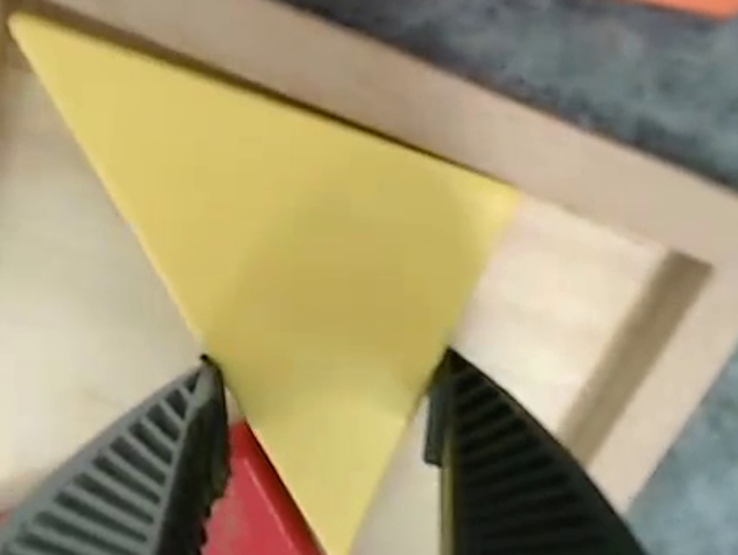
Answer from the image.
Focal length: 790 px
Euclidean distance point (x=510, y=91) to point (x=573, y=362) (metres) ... 0.04
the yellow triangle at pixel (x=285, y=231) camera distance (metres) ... 0.11
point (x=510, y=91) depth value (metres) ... 0.11
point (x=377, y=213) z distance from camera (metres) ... 0.11
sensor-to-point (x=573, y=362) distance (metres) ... 0.12
